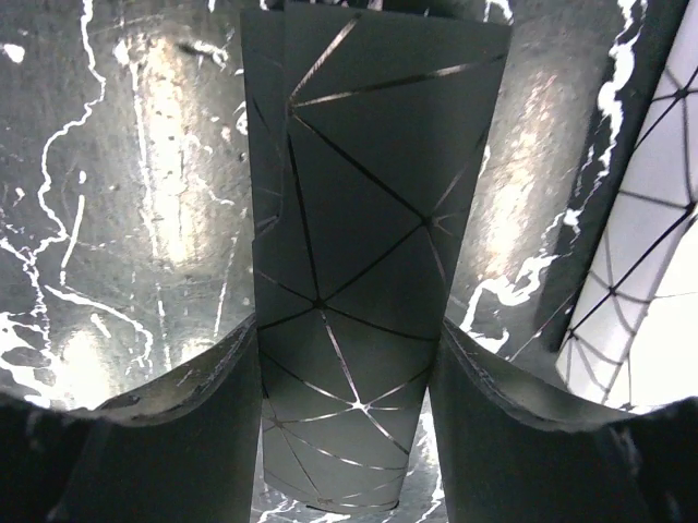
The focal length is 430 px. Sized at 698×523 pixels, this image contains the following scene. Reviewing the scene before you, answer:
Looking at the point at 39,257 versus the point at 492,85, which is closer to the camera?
the point at 492,85

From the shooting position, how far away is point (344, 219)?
101mm

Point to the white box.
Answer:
(654, 272)

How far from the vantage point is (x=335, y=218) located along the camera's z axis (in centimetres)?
10.1

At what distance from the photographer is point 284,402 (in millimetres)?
133

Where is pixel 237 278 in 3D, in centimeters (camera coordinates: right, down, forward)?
(-4.0, 0.4, 14.5)

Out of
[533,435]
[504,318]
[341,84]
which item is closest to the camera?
[533,435]

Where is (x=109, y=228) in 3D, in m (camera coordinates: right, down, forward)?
(-0.077, -0.012, 0.134)

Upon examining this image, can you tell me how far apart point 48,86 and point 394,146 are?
9.5cm

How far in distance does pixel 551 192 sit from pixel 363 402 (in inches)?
3.45

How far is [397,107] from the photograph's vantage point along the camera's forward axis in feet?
0.288

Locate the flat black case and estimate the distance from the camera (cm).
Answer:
(371, 185), 9.6 cm

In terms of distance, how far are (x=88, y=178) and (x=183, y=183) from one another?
1.09 inches

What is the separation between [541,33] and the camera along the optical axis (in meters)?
0.111

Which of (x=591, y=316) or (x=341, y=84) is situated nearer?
(x=341, y=84)

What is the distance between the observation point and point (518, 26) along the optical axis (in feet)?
0.360

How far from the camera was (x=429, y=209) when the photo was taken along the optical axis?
9.9 cm

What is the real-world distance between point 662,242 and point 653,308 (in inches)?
0.75

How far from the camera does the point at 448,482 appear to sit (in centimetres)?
11.3
